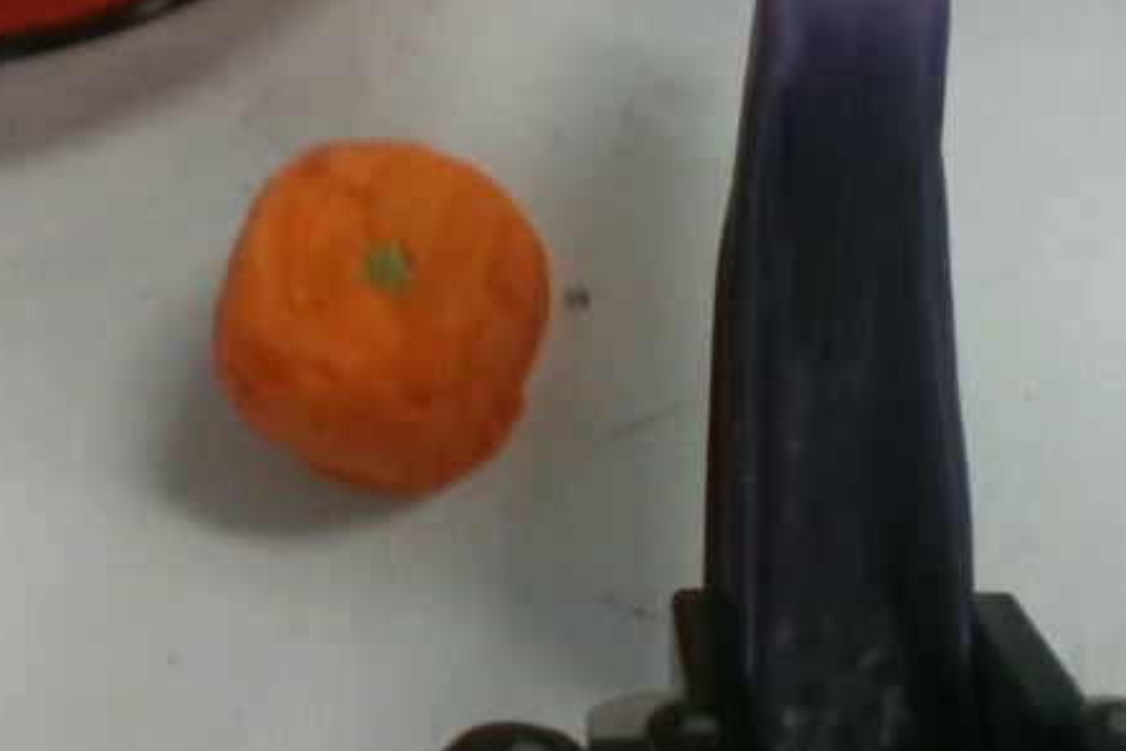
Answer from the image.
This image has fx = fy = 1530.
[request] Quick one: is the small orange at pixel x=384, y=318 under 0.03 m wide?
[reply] no
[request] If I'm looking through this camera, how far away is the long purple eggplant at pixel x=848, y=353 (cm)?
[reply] 18.4 cm
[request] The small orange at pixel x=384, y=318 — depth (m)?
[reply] 0.252 m
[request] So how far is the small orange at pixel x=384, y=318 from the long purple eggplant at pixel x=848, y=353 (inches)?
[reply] 3.7 in
